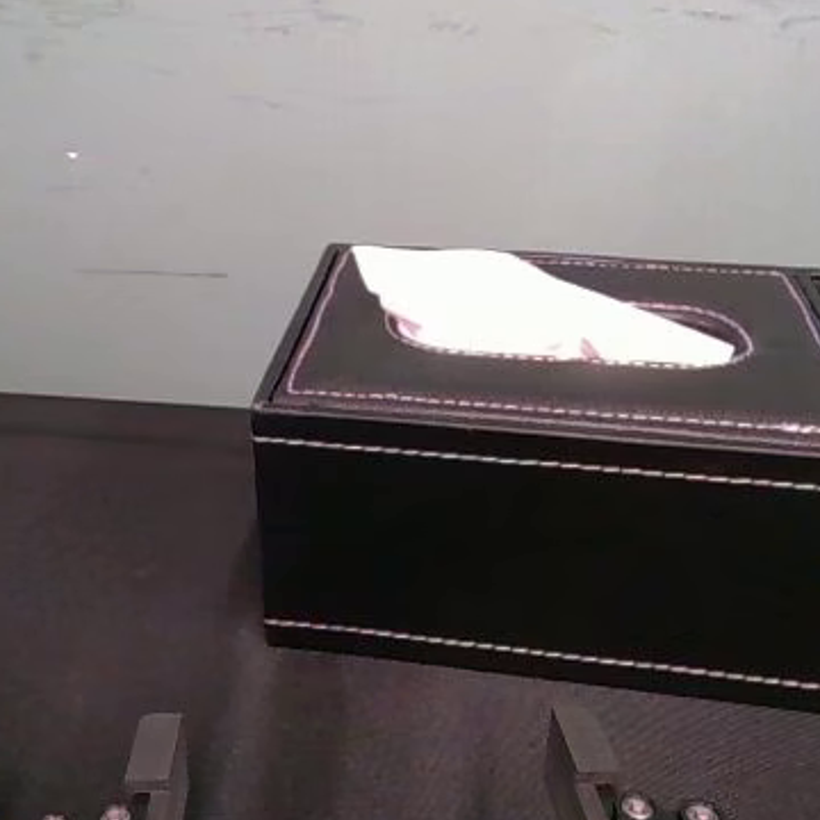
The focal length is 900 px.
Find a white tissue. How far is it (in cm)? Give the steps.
Position in the image: (461, 299)
Opposite edges: (540, 355), (544, 273)
Size in the image = sqrt((544 - 540)^2 + (355 - 273)^2) = 82 px
Actual size ≈ 2.7 cm
Distance = focal length * actual size / size in the image = 900 * 2.7 / 82 = 29.6 cm
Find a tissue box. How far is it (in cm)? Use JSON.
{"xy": [789, 525], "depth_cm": 24.0}
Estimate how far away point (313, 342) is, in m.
0.284
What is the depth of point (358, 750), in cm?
27.2
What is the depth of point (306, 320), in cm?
29.9
